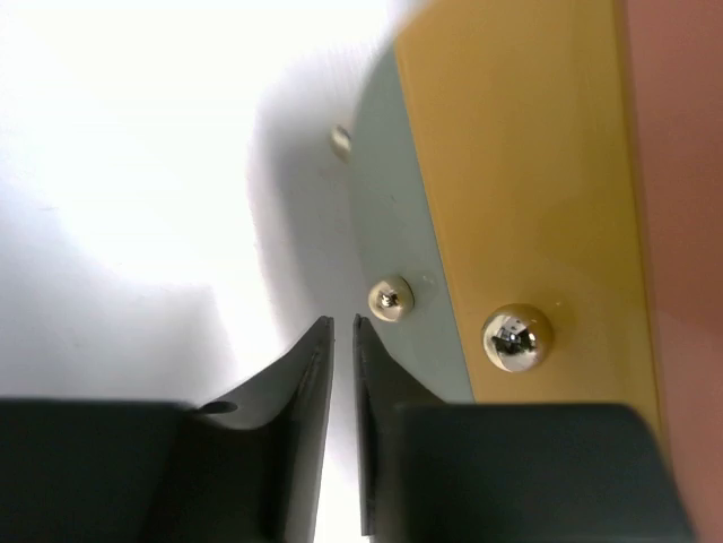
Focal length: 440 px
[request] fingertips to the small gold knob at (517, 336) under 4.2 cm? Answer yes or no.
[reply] no
